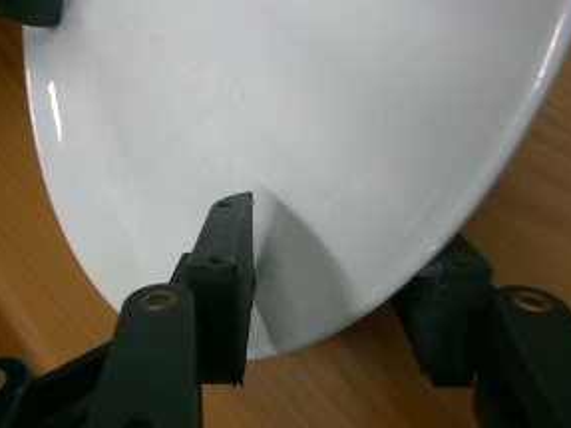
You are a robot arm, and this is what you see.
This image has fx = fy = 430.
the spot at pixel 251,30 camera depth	10.5 centimeters
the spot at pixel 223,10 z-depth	11.2 centimeters
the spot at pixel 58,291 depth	17.0 centimeters
